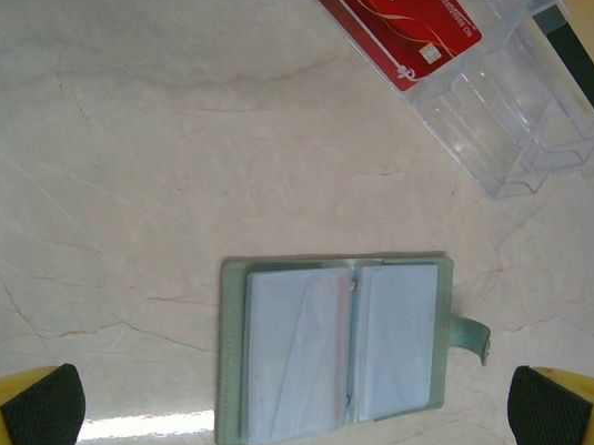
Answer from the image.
Of point (482, 180) and point (191, 218), the more remote from the camera is point (482, 180).
The range from the camera to point (64, 23) is 19.0 centimetres.
Relative to the camera, the red card at pixel (404, 14) sits at a depth of 23.4 centimetres.
Measured from the camera, point (218, 248) is 22.8 centimetres away.
Of point (395, 78) and point (551, 153), the one nearer the lens is point (395, 78).
Point (222, 49) lies at roughly 22.2 centimetres from the camera.
